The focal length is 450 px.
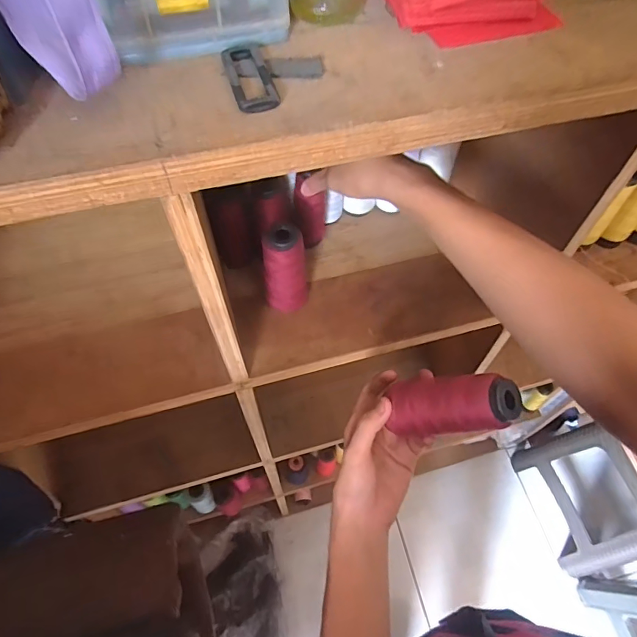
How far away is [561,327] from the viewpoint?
302 mm

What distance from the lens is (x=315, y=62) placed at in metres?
0.278

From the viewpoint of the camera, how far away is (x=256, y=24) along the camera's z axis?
0.280 m

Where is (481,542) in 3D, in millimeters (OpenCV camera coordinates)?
(474, 651, 1319)

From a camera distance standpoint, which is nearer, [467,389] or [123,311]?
[467,389]

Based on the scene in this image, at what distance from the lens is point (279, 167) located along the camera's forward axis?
0.846 ft

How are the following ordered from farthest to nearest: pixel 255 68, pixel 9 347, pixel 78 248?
pixel 78 248 → pixel 9 347 → pixel 255 68

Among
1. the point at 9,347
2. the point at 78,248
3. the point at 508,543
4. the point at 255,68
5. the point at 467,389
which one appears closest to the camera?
the point at 255,68

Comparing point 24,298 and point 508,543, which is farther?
point 508,543

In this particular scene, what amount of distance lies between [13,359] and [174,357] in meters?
0.164

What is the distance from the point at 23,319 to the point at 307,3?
433mm

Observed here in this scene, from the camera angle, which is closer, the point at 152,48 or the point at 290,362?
the point at 152,48

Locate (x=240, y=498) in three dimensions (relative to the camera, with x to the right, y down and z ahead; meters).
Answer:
(-0.166, 0.384, 0.971)

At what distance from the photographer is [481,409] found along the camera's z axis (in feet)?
1.033

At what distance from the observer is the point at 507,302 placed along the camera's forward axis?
1.082 feet

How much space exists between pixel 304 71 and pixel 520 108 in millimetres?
132

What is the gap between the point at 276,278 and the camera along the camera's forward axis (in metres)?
0.463

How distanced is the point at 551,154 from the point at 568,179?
0.099 feet

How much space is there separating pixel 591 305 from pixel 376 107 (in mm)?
182

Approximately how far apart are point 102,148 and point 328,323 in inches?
12.61

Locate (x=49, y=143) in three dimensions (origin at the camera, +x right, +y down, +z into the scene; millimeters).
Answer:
(-140, -91, 237)

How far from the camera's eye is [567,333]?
30.0cm

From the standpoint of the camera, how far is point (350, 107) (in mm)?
255
